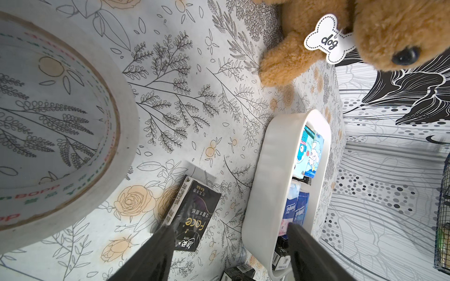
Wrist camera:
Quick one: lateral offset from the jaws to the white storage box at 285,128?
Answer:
Right: 3.3 inches
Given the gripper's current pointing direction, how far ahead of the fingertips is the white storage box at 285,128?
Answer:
6.1 inches
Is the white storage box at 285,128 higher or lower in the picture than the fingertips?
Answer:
Higher
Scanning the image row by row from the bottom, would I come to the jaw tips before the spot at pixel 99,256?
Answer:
No
